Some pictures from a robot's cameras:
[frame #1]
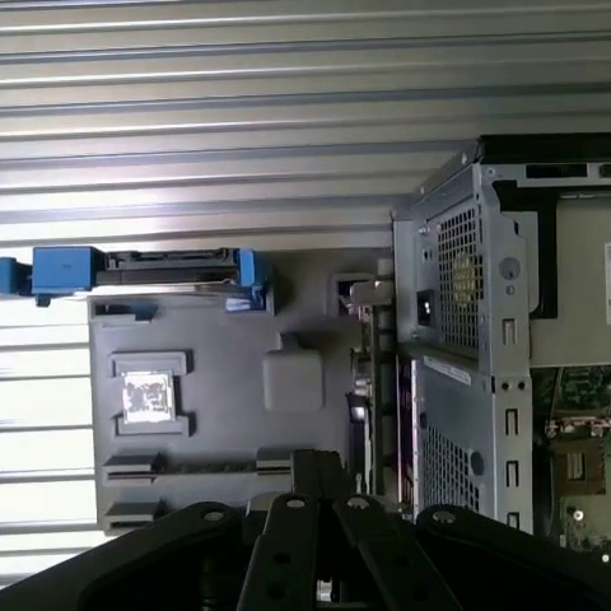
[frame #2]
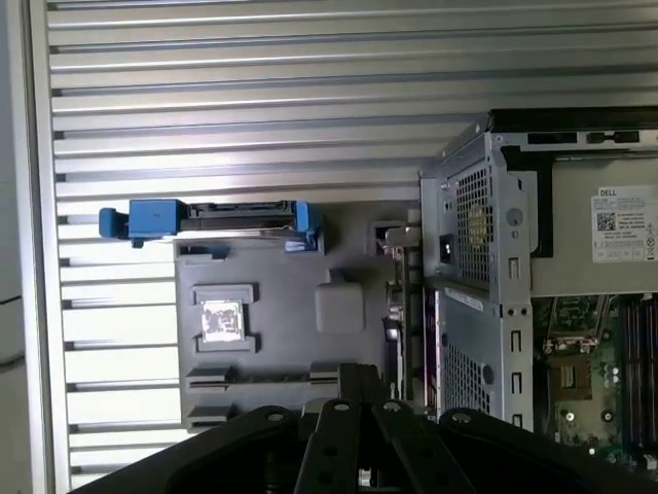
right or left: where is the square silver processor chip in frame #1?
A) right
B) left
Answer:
B) left
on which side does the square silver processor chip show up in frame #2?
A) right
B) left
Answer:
B) left
